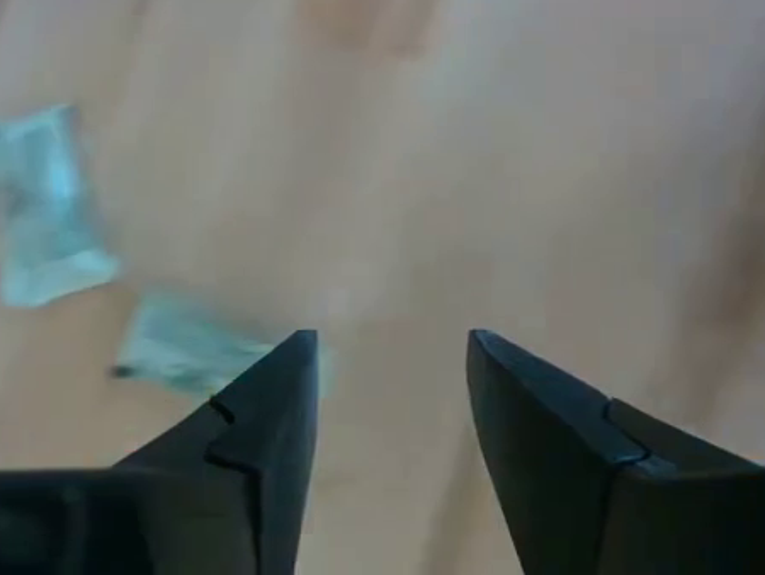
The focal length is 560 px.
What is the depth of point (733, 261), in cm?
15.0
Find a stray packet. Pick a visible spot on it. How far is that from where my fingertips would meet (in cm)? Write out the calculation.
Where the fingertips would meet: at (404, 362), depth: about 10.9 cm
Stray packet: at (58, 262), depth: about 16.1 cm
Forward = object depth - fingertip depth = 16.1 - 10.9 = 5.2 cm
Right of the fingertips: about -9.6 cm
Down from the fingertips: about -2.0 cm
Straight-line distance = sqrt(forward^2 + right^2 + down^2) = sqrt(5.2^2 + (-9.6)^2 + (-2.0)^2) = 11.1 cm
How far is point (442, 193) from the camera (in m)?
0.159
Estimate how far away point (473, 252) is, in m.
0.157
